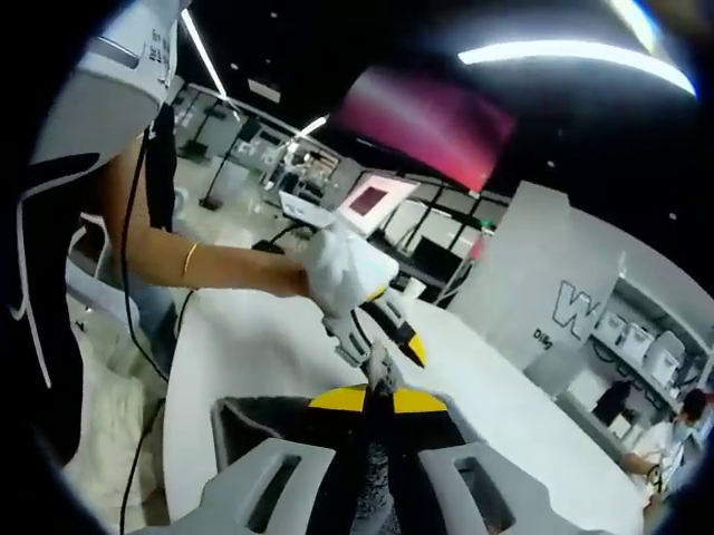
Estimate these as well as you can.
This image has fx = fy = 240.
viewer distance to point column 267, row 314 ... 33.9 centimeters.
measured depth of point column 232, row 428 ... 13.9 centimeters.
shallower of point column 179, row 377 and point column 475, row 107 ... Point column 179, row 377.
